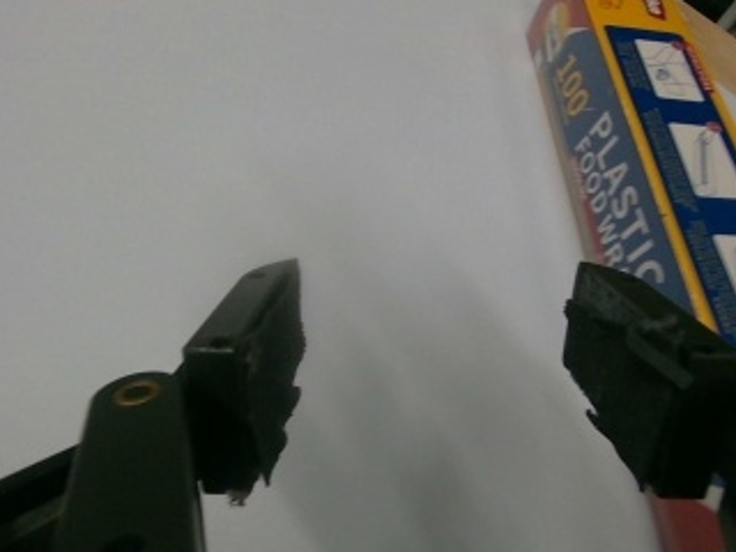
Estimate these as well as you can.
1. Can you see the wrap box?
yes
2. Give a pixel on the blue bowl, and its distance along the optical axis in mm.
This image doesn't seem to have a blue bowl in it.
3. Camera-to-spot at pixel <488, 295> range?
214mm
4. How far do you reckon the spot at pixel <704, 428> is from the spot at pixel <93, 152>?
239mm
